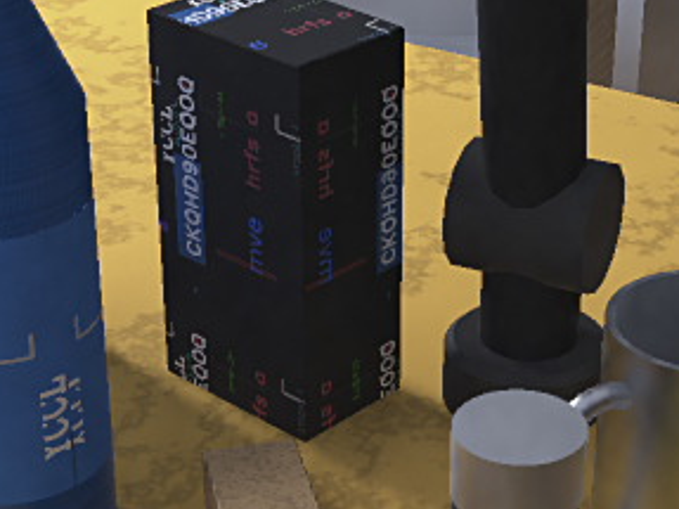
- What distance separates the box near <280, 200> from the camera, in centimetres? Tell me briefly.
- Close to 76.1 cm.
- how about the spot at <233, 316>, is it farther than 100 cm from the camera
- no
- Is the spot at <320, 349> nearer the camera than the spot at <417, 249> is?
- yes
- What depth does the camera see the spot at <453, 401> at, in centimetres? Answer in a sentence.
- It's roughly 81.6 cm from the lens.
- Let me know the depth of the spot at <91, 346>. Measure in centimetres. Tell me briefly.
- Approximately 69.9 cm.
